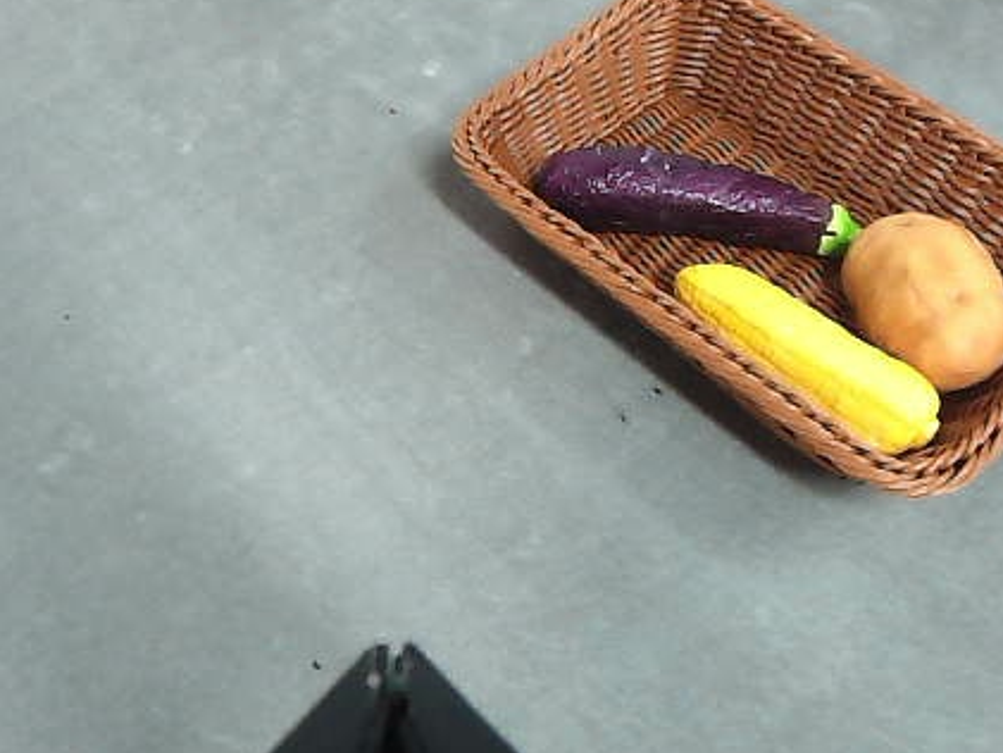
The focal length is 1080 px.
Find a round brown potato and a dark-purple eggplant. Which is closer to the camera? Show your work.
Round brown potato: pixel (925, 296), depth ~ 49.2 cm
Dark-purple eggplant: pixel (684, 196), depth ~ 55.4 cm
Comparison: 49.2 < 55.4
Closer: round brown potato
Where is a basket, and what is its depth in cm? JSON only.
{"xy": [732, 55], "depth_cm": 59.9}
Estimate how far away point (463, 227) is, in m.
0.599
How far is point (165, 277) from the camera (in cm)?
59.2
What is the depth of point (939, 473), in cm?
44.5
